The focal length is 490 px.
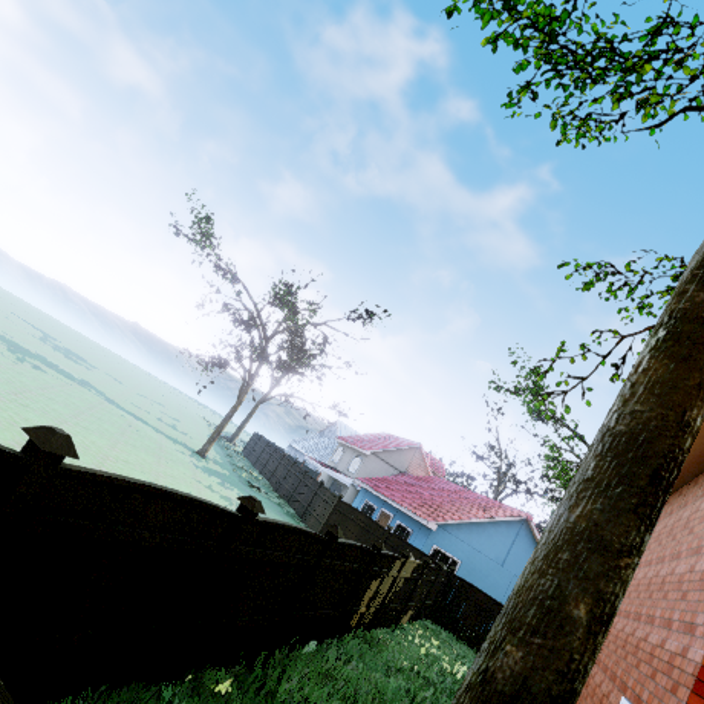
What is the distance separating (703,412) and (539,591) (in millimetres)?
1664

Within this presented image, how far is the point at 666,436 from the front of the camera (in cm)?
333

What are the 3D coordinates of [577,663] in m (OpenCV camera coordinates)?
(1.43, 1.98, 3.13)

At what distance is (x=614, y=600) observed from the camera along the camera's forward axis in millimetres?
3203

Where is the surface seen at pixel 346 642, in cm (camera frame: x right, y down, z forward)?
(-13, 705, 1194)

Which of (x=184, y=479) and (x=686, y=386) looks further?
(x=184, y=479)

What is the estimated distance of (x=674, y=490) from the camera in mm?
9621

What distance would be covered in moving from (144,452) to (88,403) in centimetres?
542

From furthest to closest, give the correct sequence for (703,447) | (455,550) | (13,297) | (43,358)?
1. (13,297)
2. (43,358)
3. (455,550)
4. (703,447)

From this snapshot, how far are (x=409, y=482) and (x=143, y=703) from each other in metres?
29.7

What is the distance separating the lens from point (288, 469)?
114 feet

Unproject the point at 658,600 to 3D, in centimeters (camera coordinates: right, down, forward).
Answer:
(447, 363, 720)

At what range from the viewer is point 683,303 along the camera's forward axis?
3.64 meters

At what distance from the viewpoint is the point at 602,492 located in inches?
132

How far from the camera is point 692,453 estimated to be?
25.2 ft

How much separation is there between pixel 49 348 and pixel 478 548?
115 feet

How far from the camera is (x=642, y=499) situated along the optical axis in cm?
327

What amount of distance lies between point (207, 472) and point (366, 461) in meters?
21.0

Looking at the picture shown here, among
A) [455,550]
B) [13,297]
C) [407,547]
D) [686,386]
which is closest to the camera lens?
[686,386]

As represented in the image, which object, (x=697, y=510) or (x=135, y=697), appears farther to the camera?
(x=697, y=510)

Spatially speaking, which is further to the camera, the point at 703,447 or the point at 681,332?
the point at 703,447

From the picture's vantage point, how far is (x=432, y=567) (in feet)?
58.9

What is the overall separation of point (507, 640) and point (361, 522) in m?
22.2
